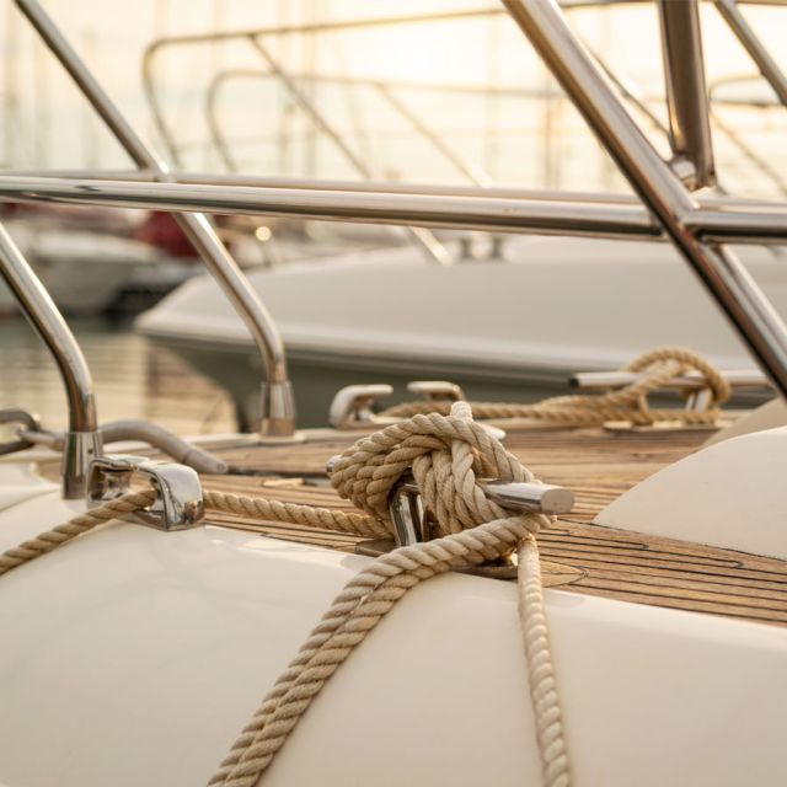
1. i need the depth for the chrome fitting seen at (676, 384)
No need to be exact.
2.4m
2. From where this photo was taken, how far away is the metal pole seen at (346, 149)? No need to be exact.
3.6m
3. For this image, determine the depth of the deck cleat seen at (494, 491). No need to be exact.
1.5m
